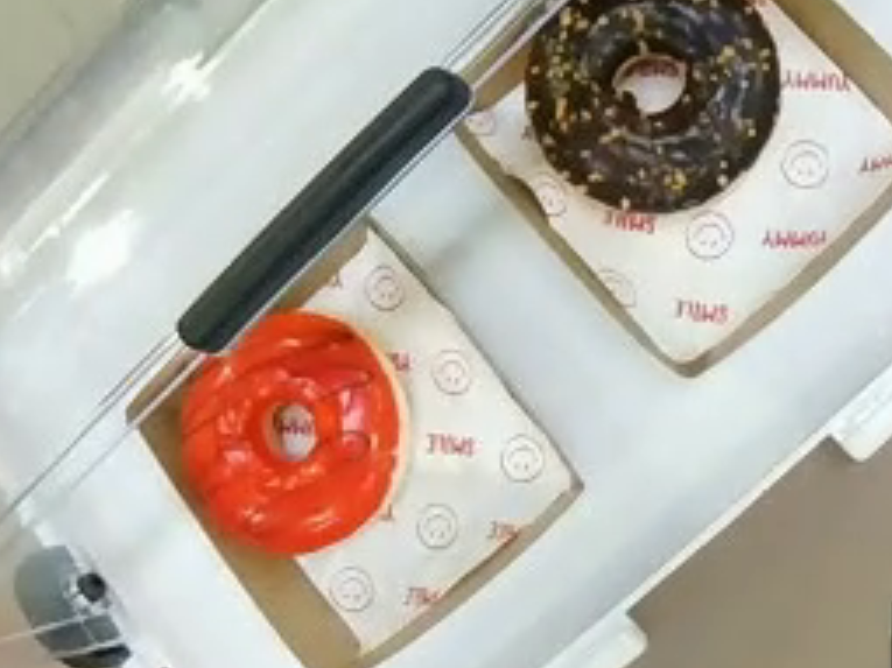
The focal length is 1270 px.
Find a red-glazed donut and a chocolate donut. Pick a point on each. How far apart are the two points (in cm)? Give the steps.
Red-glazed donut: pixel (281, 501), depth: about 47.6 cm
Chocolate donut: pixel (648, 162), depth: about 44.1 cm
Difference across the image: about 18.3 cm
Depth difference = 47.6 - 44.1 = 3.5 cm
Straight-line distance = sqrt(difference across the image^2 + depth difference^2) = sqrt(18.3^2 + 3.5^2) = 18.6 cm
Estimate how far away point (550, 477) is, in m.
0.472
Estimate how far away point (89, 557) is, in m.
0.518
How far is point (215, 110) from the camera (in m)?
0.325
